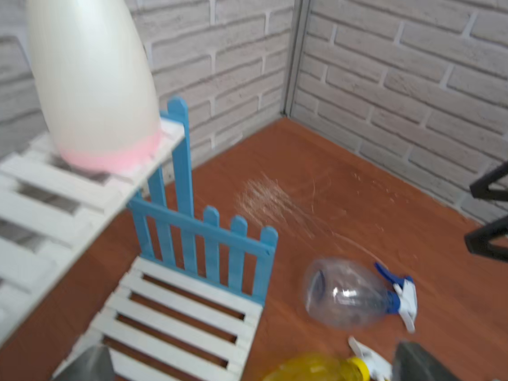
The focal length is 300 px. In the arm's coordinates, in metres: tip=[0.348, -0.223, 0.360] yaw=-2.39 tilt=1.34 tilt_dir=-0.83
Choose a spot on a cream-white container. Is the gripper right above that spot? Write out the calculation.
Cream-white container: pixel (91, 64)
Spot straight below the gripper: below the image
Gap right in the image ≈ -0.103 m
Gap up in the image ≈ 0.147 m
Image right, in the arm's axes = (cos(yaw), sin(yaw)) = (cos(-2.39), sin(-2.39)) = (-0.731, -0.683)
Image up, in the arm's axes = (-sin(yaw), cos(yaw)) = (0.683, -0.731)
Move = gap right × image right + gap up × image up = -0.103 × (-0.731, -0.683) + 0.147 × (0.683, -0.731) = (0.176, -0.037) m
New position = tip + move = (0.348, -0.223) + (0.176, -0.037) = (0.524, -0.260) m
Length of the move = √(0.176² + (-0.037)²) = 0.180 m
Lined up (within 0.02 m)? 0.180 ≥ 0.02, so no
